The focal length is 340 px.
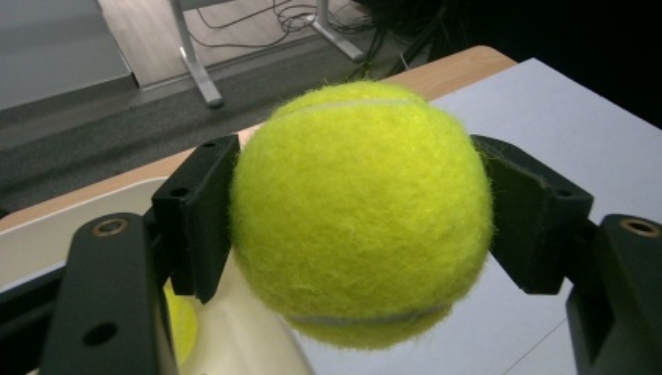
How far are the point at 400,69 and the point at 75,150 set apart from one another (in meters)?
1.446

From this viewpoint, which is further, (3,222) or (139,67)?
(139,67)

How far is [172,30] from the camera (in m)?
1.990

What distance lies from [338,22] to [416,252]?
7.464ft

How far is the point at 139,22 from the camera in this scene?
2.040 m

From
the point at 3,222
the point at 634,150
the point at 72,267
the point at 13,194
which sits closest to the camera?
the point at 72,267

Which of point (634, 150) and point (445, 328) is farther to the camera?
point (634, 150)

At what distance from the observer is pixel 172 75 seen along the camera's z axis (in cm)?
169.5

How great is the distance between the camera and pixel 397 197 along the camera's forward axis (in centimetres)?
7.5

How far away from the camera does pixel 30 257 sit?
192 mm

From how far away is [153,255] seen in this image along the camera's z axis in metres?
0.074

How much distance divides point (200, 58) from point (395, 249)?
2002mm

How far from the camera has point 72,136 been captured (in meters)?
1.402

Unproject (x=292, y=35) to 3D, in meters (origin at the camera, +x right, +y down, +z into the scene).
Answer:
(-0.226, -0.901, 1.998)

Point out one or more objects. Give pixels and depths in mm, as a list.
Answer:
- yellow tennis ball [359, 213]: 74 mm

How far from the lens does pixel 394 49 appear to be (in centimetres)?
191.9

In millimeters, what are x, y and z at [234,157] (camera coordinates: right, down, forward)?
(-29, -9, 104)

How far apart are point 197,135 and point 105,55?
0.580 m
